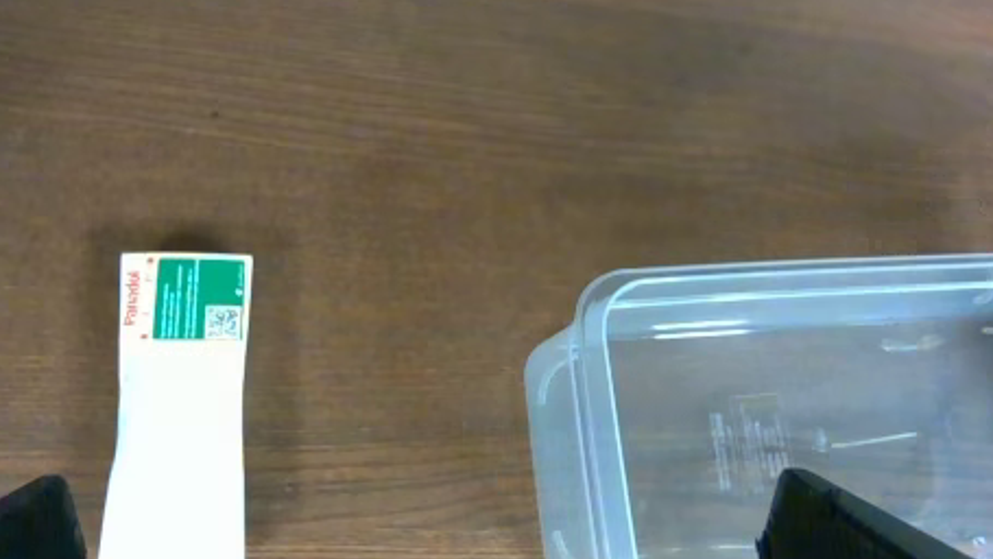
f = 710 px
fingertips to the container at (x=860, y=370) along approach axis	23.1 cm
the container at (x=860, y=370) sideways correction	right: 22.3 cm
left/right shift for the green label at (x=197, y=282)	left: 9.1 cm
fingertips to the green label at (x=197, y=282) along approach axis	17.7 cm
